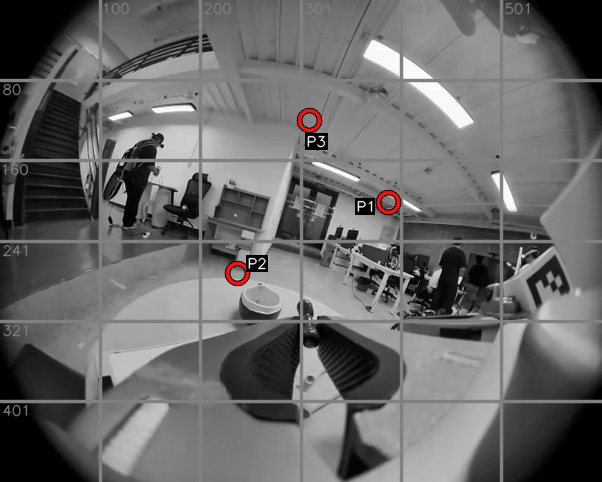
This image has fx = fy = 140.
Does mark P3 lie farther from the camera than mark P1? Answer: no
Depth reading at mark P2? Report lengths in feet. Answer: 6.6 ft
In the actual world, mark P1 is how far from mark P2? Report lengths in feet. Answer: 15.0 ft
